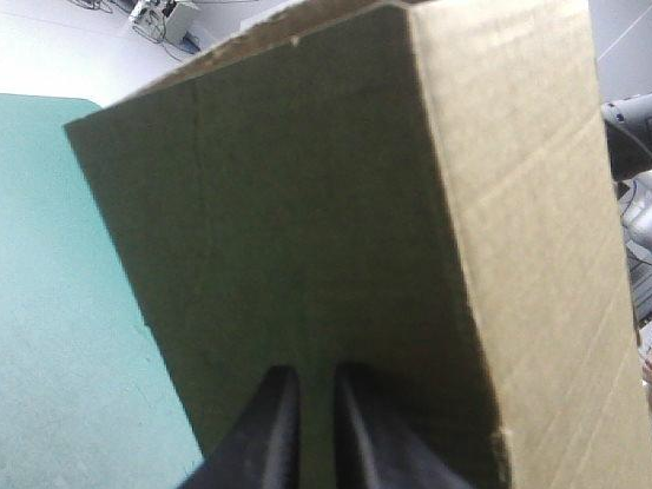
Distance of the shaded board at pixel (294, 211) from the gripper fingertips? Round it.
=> The fingertips are 4cm from the shaded board at pixel (294, 211).
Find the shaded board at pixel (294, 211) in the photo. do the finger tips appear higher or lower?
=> In the photo, the finger tips appear lower than the shaded board at pixel (294, 211).
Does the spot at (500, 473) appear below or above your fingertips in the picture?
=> In the picture, the spot at (500, 473) is below the fingertips.
